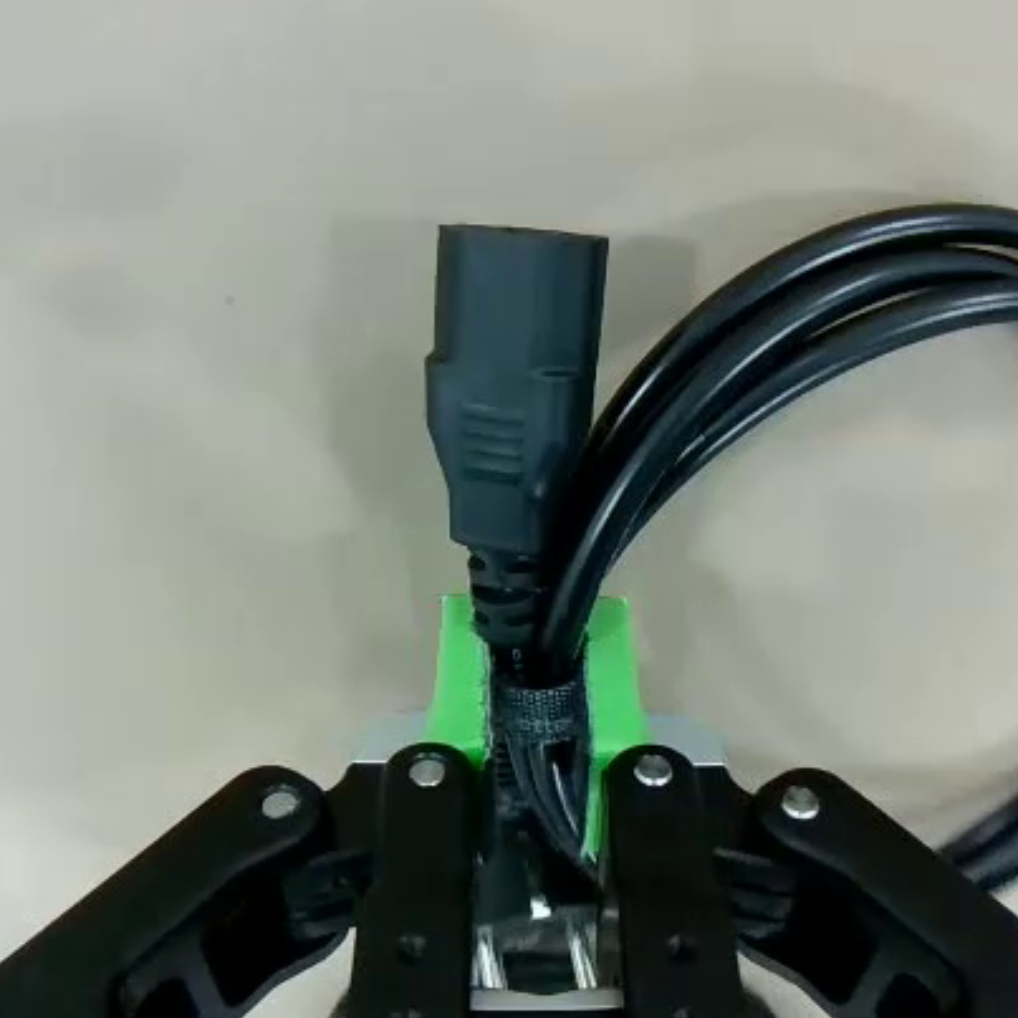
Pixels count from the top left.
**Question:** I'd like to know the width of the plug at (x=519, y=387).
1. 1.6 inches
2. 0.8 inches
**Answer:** 2

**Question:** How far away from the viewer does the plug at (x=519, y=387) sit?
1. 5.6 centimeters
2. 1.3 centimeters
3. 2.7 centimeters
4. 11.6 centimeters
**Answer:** 4

